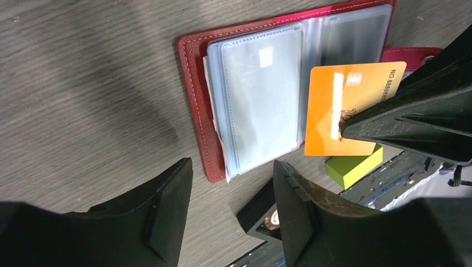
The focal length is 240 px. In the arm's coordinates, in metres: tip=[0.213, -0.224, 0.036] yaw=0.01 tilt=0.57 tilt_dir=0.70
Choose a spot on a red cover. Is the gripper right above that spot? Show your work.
Red cover: at (192, 43)
Where the gripper would land: (221, 152)
Error right in the picture ≈ -0.012 m
Error up in the picture ≈ 0.069 m
Picture right, in the arm's axes = (cos(yaw), sin(yaw)) = (cos(0.01), sin(0.01)) = (1.000, 0.010)
Picture up, in the arm's axes = (-sin(yaw), cos(yaw)) = (-0.010, 1.000)
Move = error right × picture right + error up × picture up = -0.012 × (1.000, 0.010) + 0.069 × (-0.010, 1.000) = (-0.013, 0.069) m
Goal = tip + move = (0.213, -0.224) + (-0.013, 0.069) = (0.200, -0.155) m
Distance to move = √((-0.013)² + 0.069²) = 0.070 m
Lined up (within 0.02 m)? 0.070 ≥ 0.02, so no
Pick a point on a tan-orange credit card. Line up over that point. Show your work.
Tan-orange credit card: at (349, 87)
Where the gripper would land: (221, 152)
Error right in the picture ≈ 0.082 m
Error up in the picture ≈ 0.038 m
Picture right, in the arm's axes = (cos(yaw), sin(yaw)) = (cos(0.01), sin(0.01)) = (1.000, 0.010)
Picture up, in the arm's axes = (-sin(yaw), cos(yaw)) = (-0.010, 1.000)
Move = error right × picture right + error up × picture up = 0.082 × (1.000, 0.010) + 0.038 × (-0.010, 1.000) = (0.082, 0.039) m
Goal = tip + move = (0.213, -0.224) + (0.082, 0.039) = (0.295, -0.185) m
Distance to move = √(0.082² + 0.039²) = 0.091 m
Lined up before moving (within 0.02 m)? 0.091 ≥ 0.02, so no
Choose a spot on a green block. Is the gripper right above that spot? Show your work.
Green block: at (348, 168)
Where the gripper would land: (221, 152)
Error right in the picture ≈ 0.125 m
Error up in the picture ≈ -0.052 m
Picture right, in the arm's axes = (cos(yaw), sin(yaw)) = (cos(0.01), sin(0.01)) = (1.000, 0.010)
Picture up, in the arm's axes = (-sin(yaw), cos(yaw)) = (-0.010, 1.000)
Move = error right × picture right + error up × picture up = 0.125 × (1.000, 0.010) + (-0.052) × (-0.010, 1.000) = (0.126, -0.051) m
Goal = tip + move = (0.213, -0.224) + (0.126, -0.051) = (0.339, -0.275) m
Distance to move = √(0.126² + (-0.051)²) = 0.136 m
Lined up (within 0.02 m)? 0.136 ≥ 0.02, so no
